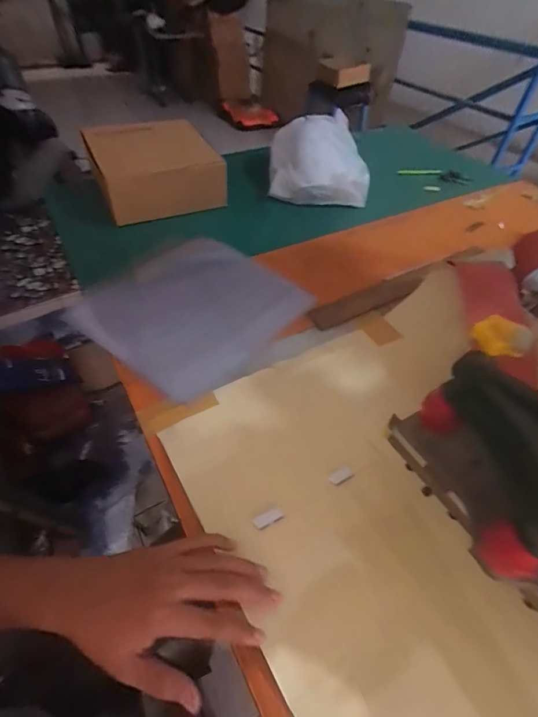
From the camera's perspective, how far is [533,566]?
0.842 ft

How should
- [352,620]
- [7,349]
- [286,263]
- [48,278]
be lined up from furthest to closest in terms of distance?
1. [48,278]
2. [7,349]
3. [286,263]
4. [352,620]

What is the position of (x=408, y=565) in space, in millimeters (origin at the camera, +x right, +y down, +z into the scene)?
(149, 220, 397)

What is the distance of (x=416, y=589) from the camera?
15.07 inches

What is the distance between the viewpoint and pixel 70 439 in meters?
1.333

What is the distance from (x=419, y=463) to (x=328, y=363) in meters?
0.227

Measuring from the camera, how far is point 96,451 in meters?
1.318

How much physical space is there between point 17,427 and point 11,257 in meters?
1.449

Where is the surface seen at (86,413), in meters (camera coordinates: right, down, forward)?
(-0.678, 0.203, 1.383)

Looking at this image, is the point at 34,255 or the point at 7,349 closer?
the point at 7,349

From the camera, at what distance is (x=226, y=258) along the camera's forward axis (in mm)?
721

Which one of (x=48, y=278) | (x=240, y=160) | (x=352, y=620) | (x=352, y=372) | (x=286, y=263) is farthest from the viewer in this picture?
(x=48, y=278)

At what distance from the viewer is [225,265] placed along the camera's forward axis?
713 mm

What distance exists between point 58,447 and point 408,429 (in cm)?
131.9

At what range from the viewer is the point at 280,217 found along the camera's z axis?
0.874 m

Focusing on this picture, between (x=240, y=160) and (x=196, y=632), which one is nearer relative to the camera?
(x=196, y=632)

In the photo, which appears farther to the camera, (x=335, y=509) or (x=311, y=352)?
(x=311, y=352)

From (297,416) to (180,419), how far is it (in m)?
0.154

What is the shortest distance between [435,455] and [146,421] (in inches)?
13.72

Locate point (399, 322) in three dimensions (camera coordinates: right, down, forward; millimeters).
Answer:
(218, -60, 621)

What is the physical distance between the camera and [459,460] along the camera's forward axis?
0.333 metres

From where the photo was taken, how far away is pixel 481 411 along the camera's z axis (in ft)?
1.024

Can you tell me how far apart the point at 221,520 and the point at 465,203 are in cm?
96.6
